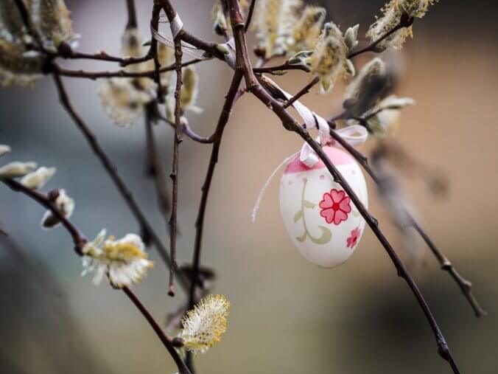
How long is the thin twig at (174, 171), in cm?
Roughly 11.1 centimeters.
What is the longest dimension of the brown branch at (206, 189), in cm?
Estimated 14.4 centimeters.
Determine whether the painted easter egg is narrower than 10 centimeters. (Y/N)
Y
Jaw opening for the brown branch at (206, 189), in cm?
About 0.3 centimeters.
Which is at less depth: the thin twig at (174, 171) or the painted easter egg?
Closer: the thin twig
